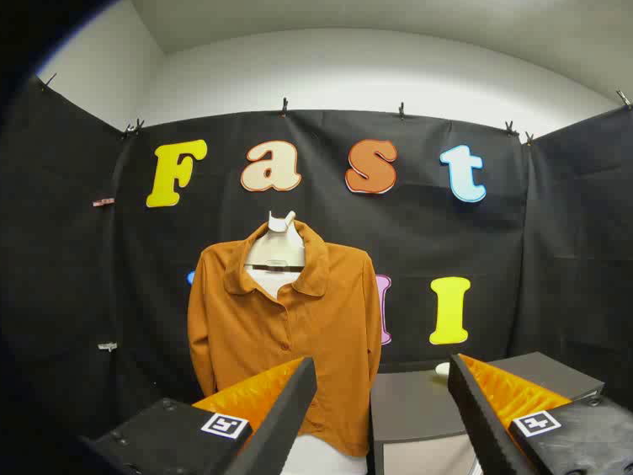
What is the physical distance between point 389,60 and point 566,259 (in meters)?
1.39

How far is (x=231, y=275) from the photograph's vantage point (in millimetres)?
567

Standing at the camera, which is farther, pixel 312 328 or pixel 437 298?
pixel 437 298

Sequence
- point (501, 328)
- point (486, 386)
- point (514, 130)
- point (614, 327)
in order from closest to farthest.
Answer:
point (486, 386)
point (614, 327)
point (501, 328)
point (514, 130)

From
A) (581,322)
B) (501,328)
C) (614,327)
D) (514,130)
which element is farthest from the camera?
(514,130)

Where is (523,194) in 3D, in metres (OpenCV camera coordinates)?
(0.882, -0.231, 0.935)

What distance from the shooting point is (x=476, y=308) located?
91.3 centimetres

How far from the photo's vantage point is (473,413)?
0.08m

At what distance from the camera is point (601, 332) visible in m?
0.51

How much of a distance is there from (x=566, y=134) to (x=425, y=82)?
74.0cm

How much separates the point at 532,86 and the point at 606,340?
1664mm

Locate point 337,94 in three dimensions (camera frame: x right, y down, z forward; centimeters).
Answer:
(5.2, -74.2, 110.0)

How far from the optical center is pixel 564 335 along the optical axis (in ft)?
2.20

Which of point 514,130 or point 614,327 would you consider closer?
point 614,327

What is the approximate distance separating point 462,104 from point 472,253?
83.7 cm

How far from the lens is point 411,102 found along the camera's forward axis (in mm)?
1071

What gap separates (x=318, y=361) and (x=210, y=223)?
723mm

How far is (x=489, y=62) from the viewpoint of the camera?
3.572ft

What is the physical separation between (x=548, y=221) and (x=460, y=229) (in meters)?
0.41

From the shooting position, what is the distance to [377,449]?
0.32m

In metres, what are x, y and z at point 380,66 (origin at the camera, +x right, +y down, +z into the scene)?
(0.256, -0.996, 1.118)

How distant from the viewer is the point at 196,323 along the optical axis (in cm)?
55.7
